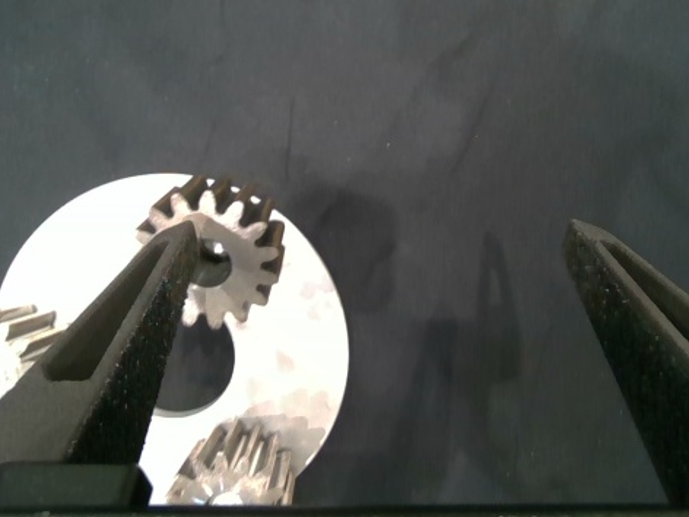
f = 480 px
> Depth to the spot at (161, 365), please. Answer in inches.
4 inches
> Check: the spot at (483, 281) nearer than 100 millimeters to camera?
No
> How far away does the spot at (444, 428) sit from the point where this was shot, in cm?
19 centimeters
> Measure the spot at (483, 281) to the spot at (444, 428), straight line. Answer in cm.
6 centimeters
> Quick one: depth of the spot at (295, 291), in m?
0.19 meters
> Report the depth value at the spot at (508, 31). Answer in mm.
185 millimeters
